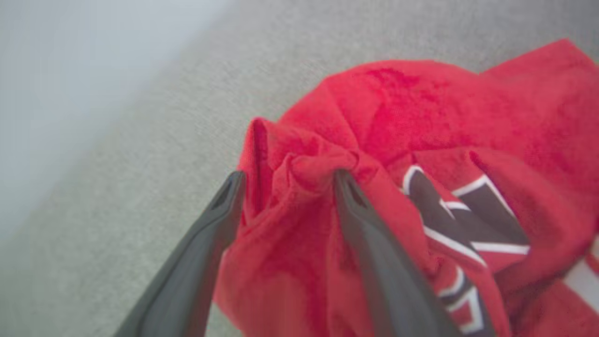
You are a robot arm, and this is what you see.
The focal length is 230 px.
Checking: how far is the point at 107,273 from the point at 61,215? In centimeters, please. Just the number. 6.4
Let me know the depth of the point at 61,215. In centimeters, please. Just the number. 15.4
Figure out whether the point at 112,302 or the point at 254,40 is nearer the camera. point at 112,302
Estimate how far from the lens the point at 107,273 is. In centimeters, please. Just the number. 13.4
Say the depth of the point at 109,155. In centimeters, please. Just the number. 16.3
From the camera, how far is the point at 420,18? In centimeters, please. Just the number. 16.1
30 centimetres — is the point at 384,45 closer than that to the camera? Yes
